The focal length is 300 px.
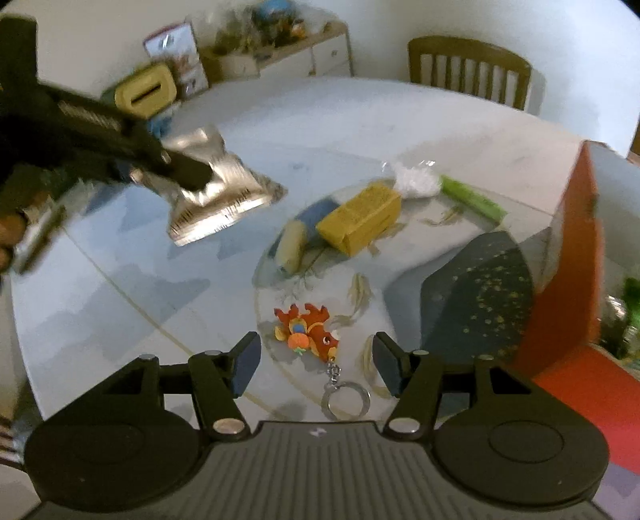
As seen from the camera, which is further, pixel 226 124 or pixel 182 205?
pixel 226 124

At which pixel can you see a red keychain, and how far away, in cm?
(308,332), 21.0 cm

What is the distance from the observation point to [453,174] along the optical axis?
30.4 cm

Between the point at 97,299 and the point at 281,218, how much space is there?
23.7 centimetres

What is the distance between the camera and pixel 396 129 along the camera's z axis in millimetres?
378

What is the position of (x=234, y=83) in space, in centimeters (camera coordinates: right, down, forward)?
(-22.0, -48.7, 66.7)

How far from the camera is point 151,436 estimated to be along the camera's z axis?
0.150 ft

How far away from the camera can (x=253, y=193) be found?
0.20 metres

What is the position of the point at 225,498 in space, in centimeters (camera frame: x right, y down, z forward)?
(-1.5, 3.7, 3.6)

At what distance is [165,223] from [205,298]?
0.471ft

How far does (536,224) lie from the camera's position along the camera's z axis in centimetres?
24.2

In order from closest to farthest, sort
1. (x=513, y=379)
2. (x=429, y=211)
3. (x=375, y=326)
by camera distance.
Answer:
(x=513, y=379) < (x=375, y=326) < (x=429, y=211)

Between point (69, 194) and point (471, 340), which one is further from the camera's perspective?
point (69, 194)

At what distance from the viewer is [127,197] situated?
0.40m

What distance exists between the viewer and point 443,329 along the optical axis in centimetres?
20.2

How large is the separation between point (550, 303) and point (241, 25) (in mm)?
1200

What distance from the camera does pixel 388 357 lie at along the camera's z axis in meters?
0.10

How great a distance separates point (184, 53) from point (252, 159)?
0.53m
